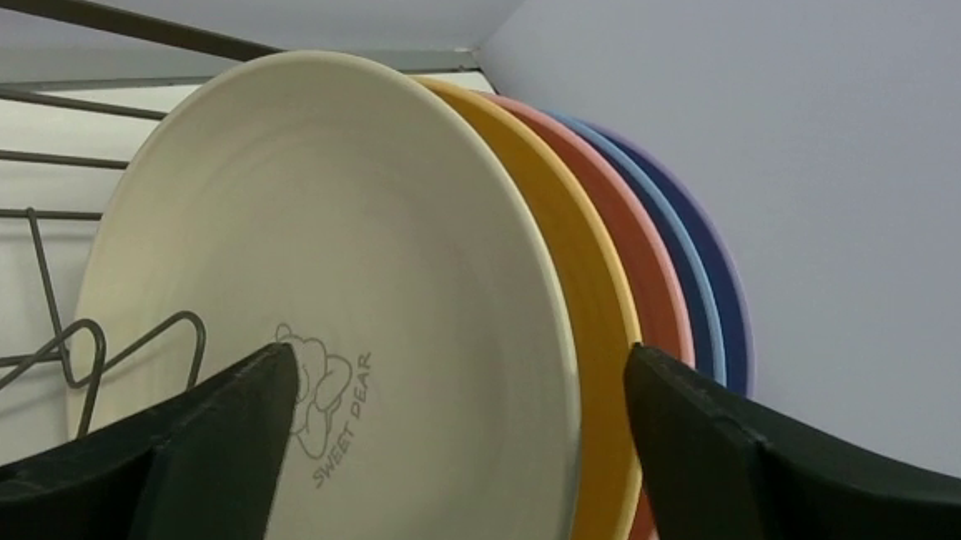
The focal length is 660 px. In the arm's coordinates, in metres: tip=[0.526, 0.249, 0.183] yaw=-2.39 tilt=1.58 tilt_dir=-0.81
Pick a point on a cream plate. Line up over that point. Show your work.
Cream plate: at (346, 368)
Where the gripper would land: (350, 431)
Offset right in the picture ≈ -0.005 m
Offset up in the picture ≈ 0.017 m
Picture right, in the arm's axes = (cos(yaw), sin(yaw)) = (cos(-2.39), sin(-2.39)) = (-0.731, -0.683)
Picture up, in the arm's axes = (-sin(yaw), cos(yaw)) = (0.683, -0.731)
Move = offset right × picture right + offset up × picture up = -0.005 × (-0.731, -0.683) + 0.017 × (0.683, -0.731) = (0.015, -0.009) m
Goal = tip + move = (0.526, 0.249) + (0.015, -0.009) = (0.541, 0.240) m
Length of the move = √(0.015² + (-0.009)²) = 0.017 m
Lined up already (within 0.02 m)? 0.017 < 0.02, so yes
